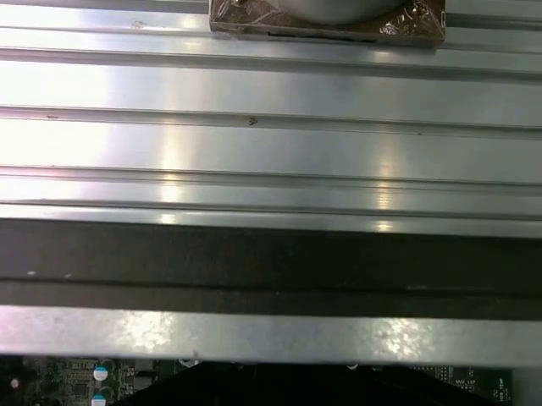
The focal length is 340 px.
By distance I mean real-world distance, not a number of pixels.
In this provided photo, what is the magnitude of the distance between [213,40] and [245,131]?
6.6 cm

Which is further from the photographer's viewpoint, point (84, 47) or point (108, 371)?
point (84, 47)

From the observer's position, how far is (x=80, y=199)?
0.737ft

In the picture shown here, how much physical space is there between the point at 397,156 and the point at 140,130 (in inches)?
6.96

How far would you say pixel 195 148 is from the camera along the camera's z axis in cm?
22.8

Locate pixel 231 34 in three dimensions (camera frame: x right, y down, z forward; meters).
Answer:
(-0.025, -0.118, 0.228)

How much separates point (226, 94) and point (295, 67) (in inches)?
2.02

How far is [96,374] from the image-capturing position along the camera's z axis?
18.1 cm

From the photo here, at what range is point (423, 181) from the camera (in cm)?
23.5

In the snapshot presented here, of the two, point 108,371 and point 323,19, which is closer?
point 108,371

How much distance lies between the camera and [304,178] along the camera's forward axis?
232 mm

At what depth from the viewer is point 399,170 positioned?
232mm

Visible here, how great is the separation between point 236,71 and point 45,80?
0.129 meters

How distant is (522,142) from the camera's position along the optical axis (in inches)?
9.20

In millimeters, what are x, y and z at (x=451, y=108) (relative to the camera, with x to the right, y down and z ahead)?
(127, -69, 232)

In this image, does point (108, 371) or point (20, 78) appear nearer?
point (108, 371)

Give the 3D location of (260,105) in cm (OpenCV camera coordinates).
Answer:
(-0.6, -6.9, 22.9)

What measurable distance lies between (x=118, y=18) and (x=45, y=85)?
67 mm

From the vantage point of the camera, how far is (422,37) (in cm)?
22.3

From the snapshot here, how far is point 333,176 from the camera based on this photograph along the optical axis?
9.12 inches

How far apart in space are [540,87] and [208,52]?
0.234 metres
